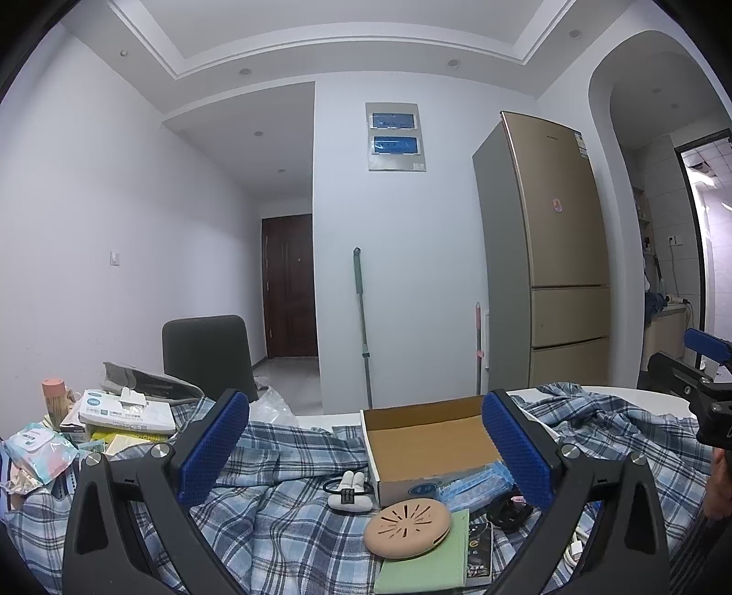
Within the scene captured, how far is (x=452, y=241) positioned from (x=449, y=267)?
14.8 centimetres

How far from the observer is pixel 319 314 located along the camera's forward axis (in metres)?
1.469

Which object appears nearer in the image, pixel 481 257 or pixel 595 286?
pixel 595 286

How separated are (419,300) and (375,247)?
361 millimetres

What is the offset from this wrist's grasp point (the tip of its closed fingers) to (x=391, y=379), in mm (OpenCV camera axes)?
(138, 347, 1353)

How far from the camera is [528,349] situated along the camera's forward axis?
3.439ft

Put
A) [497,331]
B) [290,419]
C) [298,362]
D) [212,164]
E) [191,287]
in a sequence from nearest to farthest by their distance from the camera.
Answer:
[290,419]
[497,331]
[191,287]
[212,164]
[298,362]

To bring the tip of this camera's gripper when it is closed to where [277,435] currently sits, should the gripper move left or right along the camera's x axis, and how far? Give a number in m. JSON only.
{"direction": "left", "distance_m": 0.119}

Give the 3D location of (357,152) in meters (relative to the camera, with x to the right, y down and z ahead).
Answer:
(-0.045, -0.895, 1.432)

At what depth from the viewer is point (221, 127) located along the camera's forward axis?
1802 mm

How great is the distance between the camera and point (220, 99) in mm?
1410

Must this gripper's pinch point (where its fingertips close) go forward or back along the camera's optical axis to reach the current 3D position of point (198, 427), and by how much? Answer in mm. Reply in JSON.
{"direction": "back", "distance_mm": 55}

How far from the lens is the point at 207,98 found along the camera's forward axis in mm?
1398

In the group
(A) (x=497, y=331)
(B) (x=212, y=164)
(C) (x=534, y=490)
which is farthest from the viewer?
(B) (x=212, y=164)

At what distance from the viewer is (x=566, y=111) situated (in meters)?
1.188

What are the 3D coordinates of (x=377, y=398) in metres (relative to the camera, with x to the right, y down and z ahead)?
(0.065, 0.489, 1.485)

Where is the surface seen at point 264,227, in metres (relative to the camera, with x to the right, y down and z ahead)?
(-1.571, -1.268, 4.048)

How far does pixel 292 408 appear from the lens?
2.312m

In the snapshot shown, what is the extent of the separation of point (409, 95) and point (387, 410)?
184.0 centimetres

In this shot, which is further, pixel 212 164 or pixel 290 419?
pixel 212 164

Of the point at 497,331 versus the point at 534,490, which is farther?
the point at 497,331

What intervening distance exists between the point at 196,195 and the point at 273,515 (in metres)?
2.789

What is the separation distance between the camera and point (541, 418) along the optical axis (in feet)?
1.227

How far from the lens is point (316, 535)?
0.634ft

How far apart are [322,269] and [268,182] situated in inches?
101.62

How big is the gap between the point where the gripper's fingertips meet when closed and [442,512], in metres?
0.170

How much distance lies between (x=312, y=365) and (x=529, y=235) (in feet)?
10.951
